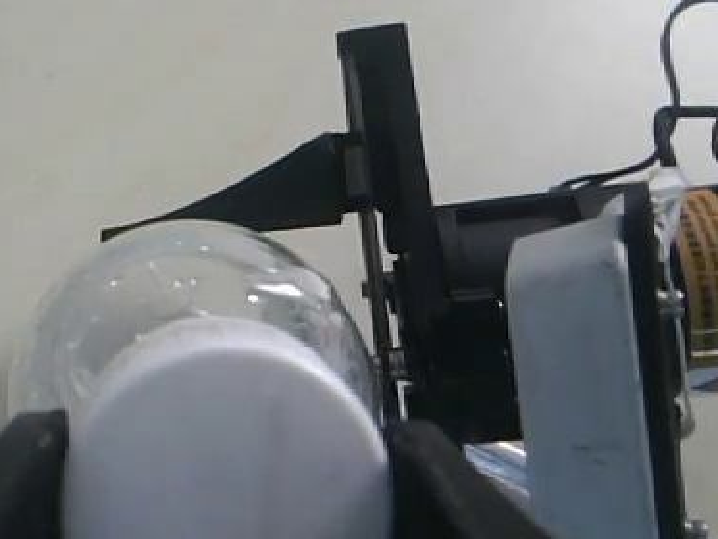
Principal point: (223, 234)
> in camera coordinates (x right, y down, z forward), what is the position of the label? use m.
(0.119, 0.006, 0.232)
